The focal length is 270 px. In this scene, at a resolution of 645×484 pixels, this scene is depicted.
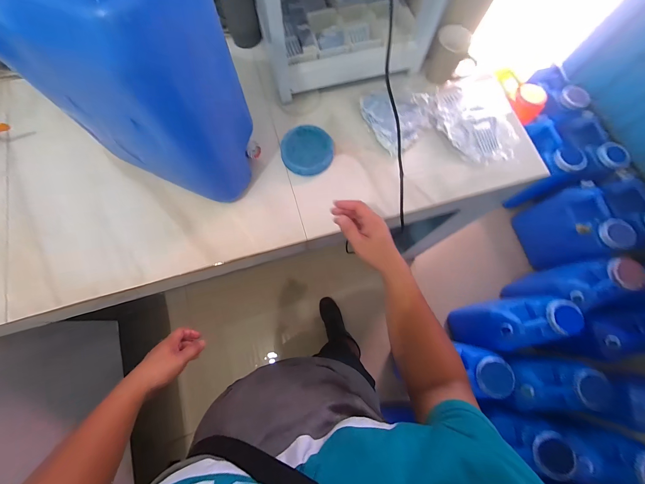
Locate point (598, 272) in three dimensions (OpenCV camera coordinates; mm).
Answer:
(1130, 124, 1113)

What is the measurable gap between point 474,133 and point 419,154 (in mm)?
144

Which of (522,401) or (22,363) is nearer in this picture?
(22,363)

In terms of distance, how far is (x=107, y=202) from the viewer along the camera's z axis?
58.7 cm

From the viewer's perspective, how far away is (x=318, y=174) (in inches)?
24.40

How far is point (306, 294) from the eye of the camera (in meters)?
1.480

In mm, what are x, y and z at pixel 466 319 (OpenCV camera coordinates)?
(643, 345, 1212)

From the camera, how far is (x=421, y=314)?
1.428 feet

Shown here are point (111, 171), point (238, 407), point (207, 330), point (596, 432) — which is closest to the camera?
point (238, 407)

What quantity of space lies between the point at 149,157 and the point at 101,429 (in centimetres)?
40.6

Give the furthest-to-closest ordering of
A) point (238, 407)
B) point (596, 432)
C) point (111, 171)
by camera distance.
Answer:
point (596, 432), point (111, 171), point (238, 407)

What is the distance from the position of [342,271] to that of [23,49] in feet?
4.056

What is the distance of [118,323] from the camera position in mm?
1001

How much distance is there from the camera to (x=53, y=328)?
737 millimetres

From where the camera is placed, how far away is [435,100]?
2.129 ft

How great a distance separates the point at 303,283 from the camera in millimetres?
1472

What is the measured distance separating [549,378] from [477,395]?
0.965 feet

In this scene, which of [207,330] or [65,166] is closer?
[65,166]

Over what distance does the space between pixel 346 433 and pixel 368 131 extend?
596mm

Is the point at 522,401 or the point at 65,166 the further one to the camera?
the point at 522,401

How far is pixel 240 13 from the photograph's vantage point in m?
0.656

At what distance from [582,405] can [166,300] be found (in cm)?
180.1

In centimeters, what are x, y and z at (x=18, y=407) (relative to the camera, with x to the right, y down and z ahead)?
(-71.8, 39.1, 64.2)
